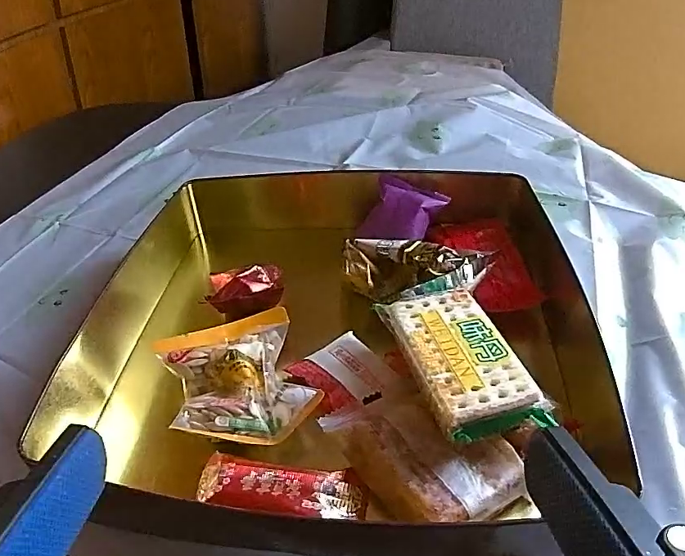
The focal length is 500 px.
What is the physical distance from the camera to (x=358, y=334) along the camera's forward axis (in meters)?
0.315

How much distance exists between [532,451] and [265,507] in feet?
0.444

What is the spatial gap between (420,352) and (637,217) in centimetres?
31.3

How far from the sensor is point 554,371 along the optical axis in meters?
0.281

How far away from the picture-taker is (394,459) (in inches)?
8.09

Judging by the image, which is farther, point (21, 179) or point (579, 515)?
point (21, 179)

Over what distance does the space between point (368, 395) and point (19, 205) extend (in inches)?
19.31

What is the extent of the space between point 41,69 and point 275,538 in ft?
3.051

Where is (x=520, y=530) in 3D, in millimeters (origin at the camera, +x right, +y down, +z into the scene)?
(66, 92, 159)

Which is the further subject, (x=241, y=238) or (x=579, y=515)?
(x=241, y=238)

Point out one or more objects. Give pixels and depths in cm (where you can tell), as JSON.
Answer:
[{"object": "gold crinkled wrapper", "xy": [405, 266], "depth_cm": 31.1}, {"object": "gold tin", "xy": [123, 332], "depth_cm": 29.8}, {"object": "red-and-white sachet", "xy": [340, 369], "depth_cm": 26.3}, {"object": "purple packet", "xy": [405, 205], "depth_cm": 36.3}, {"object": "clear nut bag", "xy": [233, 381]}, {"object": "cracker pack", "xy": [462, 365], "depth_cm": 22.3}]

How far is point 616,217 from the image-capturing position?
16.14 inches

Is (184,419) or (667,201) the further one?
(667,201)

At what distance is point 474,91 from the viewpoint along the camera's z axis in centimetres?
68.1

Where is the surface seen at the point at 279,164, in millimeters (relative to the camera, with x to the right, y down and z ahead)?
(-65, -118, 511)

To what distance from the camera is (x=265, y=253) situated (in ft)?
1.279

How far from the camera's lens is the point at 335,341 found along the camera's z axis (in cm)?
28.4

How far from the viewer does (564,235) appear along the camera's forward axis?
39.1cm
